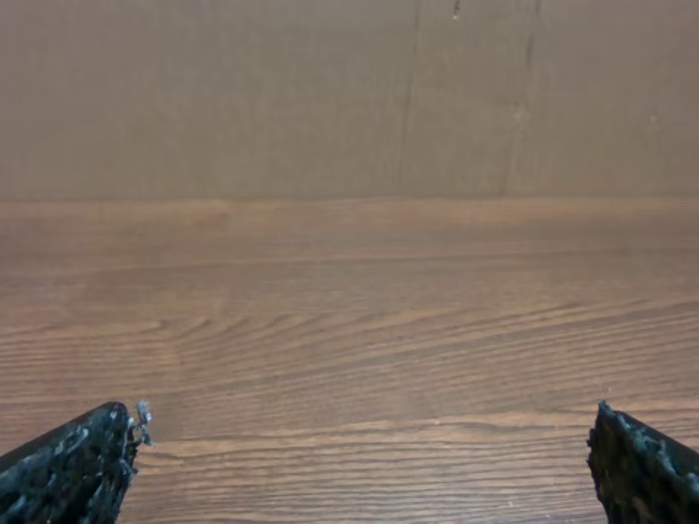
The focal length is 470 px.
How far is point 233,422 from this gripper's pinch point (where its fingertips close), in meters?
0.234

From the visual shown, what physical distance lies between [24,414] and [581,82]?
662 mm

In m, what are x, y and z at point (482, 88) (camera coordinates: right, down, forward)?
(0.166, -0.216, 0.579)

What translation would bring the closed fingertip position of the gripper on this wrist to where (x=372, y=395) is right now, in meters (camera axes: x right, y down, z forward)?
(0.013, 0.058, 0.232)

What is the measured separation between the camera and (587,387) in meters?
0.336

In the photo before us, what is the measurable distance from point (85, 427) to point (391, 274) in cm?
39.3

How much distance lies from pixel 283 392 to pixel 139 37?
42.5 cm

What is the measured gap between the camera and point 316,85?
560 mm

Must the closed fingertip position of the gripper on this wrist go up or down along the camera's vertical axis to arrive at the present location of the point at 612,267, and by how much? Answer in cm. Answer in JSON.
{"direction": "up", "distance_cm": 2.9}

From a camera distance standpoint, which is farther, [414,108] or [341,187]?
[341,187]

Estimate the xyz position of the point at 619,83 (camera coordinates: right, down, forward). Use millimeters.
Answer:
(349, -230, 592)

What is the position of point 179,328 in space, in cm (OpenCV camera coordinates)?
(-13.6, 5.3, 38.6)

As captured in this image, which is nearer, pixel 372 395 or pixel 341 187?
pixel 372 395

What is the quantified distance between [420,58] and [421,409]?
0.418 meters

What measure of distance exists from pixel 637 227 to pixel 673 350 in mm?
251

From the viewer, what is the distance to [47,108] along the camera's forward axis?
544mm

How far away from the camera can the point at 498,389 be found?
33.4cm

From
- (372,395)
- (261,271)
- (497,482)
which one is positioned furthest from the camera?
(261,271)

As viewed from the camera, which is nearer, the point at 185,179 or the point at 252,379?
the point at 252,379

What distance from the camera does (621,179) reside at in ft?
2.160

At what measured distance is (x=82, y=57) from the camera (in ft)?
1.716

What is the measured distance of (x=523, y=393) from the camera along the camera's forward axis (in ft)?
1.084

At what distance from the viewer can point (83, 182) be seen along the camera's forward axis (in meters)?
0.586

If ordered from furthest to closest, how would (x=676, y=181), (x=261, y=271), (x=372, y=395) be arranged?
(x=676, y=181), (x=261, y=271), (x=372, y=395)

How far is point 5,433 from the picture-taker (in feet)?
0.969

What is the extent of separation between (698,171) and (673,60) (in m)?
0.175

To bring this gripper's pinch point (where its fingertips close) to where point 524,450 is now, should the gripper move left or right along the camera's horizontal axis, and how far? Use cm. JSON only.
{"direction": "right", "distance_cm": 10.6}
